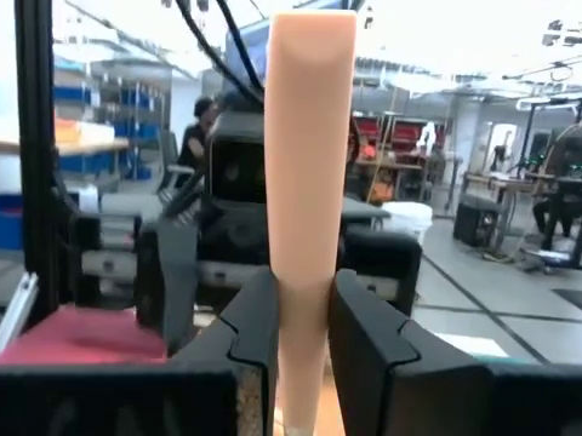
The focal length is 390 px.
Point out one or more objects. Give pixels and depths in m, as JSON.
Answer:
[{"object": "orange-handled fork", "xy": [311, 145], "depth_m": 0.082}]

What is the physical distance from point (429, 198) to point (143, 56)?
425.0 cm

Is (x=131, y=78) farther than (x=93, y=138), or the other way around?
(x=131, y=78)

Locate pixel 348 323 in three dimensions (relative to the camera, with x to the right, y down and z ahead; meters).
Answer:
(0.012, 0.023, 0.085)

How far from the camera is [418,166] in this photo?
545.0cm

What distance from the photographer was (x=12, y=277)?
2454 millimetres

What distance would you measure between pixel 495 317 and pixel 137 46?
15.793 feet

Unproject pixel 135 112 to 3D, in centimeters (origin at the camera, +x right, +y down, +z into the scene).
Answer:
(-205.1, -139.2, 501.4)

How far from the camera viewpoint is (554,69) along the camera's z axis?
4813 millimetres

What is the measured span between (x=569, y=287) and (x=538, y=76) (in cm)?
268.2

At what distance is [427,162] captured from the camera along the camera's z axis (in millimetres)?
5458

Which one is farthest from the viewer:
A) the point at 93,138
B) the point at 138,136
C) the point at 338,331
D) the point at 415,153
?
the point at 415,153

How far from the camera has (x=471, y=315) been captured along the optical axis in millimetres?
2913

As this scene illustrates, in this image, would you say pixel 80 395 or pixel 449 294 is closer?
pixel 80 395

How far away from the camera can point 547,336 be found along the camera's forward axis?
2.726 m

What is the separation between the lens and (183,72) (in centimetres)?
498.5

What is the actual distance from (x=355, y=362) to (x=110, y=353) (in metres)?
0.578

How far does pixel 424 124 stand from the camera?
17.651ft
